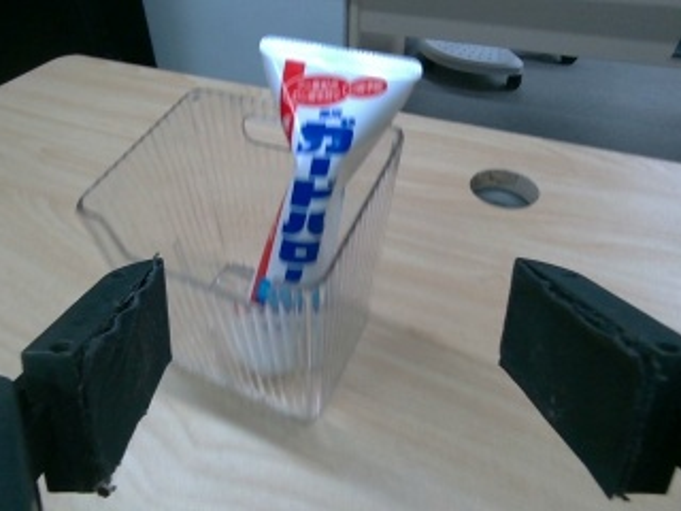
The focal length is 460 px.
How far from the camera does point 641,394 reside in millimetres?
67

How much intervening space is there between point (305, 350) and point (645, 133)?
1701 mm

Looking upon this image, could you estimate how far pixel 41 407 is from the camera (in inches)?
2.33

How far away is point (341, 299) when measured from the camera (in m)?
0.193

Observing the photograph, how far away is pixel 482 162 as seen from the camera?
388mm

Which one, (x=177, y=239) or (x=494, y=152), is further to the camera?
(x=494, y=152)

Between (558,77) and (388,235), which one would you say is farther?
(558,77)

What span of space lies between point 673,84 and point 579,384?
214.0cm

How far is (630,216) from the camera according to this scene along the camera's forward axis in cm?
34.2

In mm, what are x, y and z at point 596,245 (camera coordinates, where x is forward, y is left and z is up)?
(319, -167, 6)

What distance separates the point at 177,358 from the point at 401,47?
186.3 centimetres

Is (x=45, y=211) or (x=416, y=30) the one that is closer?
(x=45, y=211)

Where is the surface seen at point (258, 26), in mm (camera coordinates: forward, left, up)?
(1384, 251, 696)

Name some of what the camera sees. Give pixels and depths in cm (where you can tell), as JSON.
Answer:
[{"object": "clear ribbed plastic container", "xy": [167, 201]}, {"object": "white toothpaste tube", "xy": [322, 182], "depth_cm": 17.7}]

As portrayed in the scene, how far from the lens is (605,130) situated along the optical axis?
1536mm

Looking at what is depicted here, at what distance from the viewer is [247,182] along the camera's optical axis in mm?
252

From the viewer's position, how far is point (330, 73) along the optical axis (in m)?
0.176

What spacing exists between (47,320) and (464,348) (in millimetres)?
245
